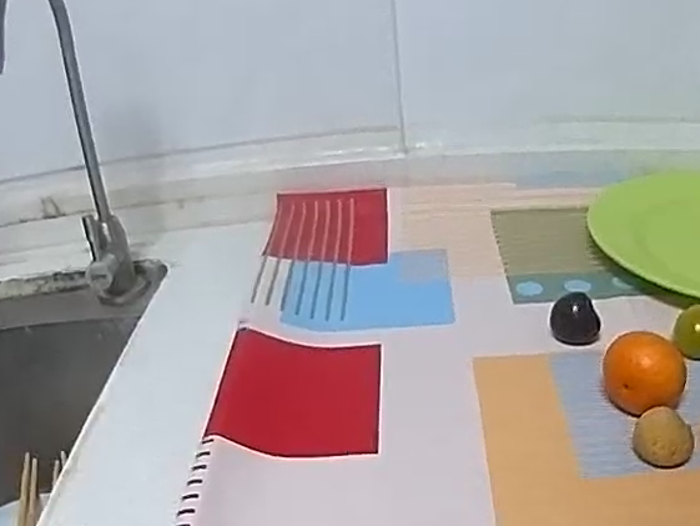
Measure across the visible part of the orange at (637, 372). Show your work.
True size ~ 4.0 cm
Endpoints: (603, 372), (685, 372)
Size in pixels = 685 - 603 = 82 px
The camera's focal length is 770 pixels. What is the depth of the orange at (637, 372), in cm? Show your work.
Depth = focal length * true size / size in pixels = 770 * 4.0 / 82 = 37.6 cm
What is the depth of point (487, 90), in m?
0.563
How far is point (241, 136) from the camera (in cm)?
58.0
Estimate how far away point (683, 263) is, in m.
0.488
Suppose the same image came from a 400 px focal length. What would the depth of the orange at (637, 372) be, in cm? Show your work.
Depth = focal length * true size / size in pixels = 400 * 4.0 / 82 = 19.5 cm
